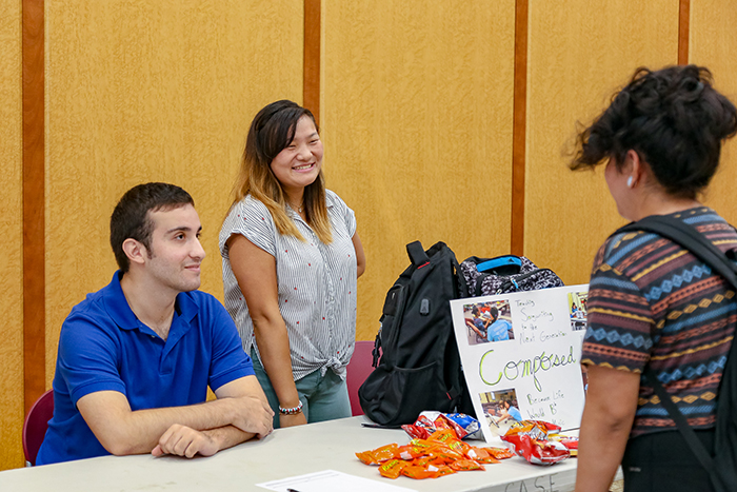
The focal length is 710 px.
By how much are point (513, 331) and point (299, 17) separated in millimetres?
2287

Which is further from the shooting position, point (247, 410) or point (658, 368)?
point (247, 410)

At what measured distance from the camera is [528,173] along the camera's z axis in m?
4.42

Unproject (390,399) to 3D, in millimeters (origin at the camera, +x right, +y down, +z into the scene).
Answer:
(59, 422, 1949)

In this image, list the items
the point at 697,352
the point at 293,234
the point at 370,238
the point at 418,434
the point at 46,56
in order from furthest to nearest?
the point at 370,238, the point at 46,56, the point at 293,234, the point at 418,434, the point at 697,352

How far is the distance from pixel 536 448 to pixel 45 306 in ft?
7.20

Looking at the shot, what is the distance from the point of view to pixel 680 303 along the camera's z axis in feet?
3.45

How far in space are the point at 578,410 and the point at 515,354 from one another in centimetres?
24

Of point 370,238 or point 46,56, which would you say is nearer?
point 46,56

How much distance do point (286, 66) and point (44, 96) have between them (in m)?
1.16

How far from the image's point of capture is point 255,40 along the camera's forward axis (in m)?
3.46

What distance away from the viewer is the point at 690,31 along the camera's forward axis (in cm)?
509

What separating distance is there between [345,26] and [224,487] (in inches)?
111

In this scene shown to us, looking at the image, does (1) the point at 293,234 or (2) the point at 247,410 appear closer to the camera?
(2) the point at 247,410

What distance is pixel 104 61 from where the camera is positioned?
3059 mm

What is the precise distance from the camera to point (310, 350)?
222 cm

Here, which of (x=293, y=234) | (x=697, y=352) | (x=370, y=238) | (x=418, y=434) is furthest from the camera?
(x=370, y=238)

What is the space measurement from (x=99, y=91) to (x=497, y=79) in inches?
91.1

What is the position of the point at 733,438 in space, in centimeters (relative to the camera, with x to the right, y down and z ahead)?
(54, 29, 106)

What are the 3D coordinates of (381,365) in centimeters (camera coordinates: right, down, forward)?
(4, 34, 201)

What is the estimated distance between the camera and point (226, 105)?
3393mm

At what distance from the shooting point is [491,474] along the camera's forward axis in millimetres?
1577

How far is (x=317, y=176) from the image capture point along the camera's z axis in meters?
2.38
